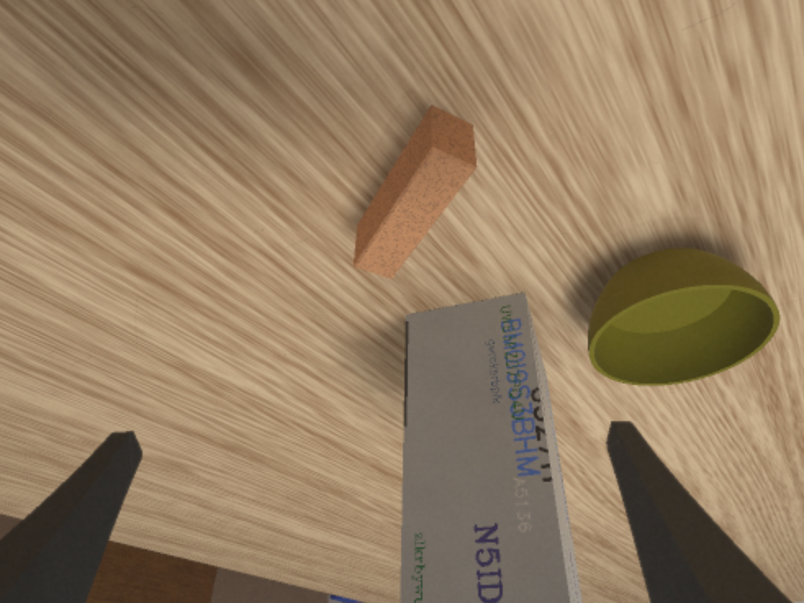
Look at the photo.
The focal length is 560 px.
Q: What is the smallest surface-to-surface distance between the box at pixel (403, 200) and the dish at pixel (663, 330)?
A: 80 millimetres
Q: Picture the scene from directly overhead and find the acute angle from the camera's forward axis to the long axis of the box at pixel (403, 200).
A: 26 deg
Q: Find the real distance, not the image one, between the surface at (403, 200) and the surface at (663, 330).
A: 149 millimetres
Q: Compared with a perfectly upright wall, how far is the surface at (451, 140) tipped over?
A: 0 deg
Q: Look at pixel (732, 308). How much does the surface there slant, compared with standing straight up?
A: 28 deg
